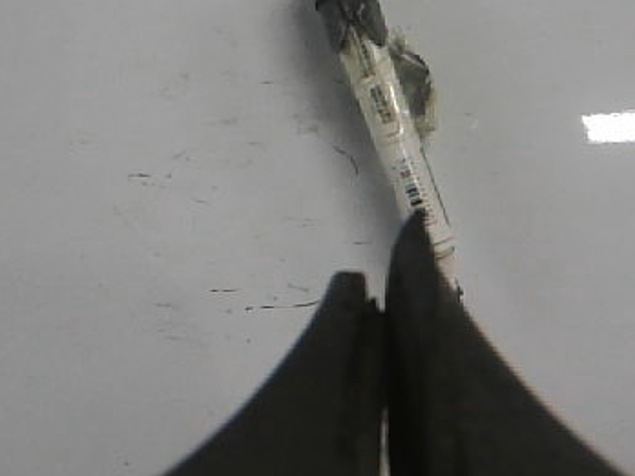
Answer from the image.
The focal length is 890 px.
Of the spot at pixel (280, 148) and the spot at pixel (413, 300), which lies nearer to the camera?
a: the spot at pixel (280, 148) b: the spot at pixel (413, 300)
b

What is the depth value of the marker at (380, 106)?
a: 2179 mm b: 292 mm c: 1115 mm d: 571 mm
b

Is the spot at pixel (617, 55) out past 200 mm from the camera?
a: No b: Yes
b

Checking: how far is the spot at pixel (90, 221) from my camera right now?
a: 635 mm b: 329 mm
b

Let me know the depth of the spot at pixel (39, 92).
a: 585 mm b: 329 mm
b

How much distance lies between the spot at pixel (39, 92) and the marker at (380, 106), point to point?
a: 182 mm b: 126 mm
b

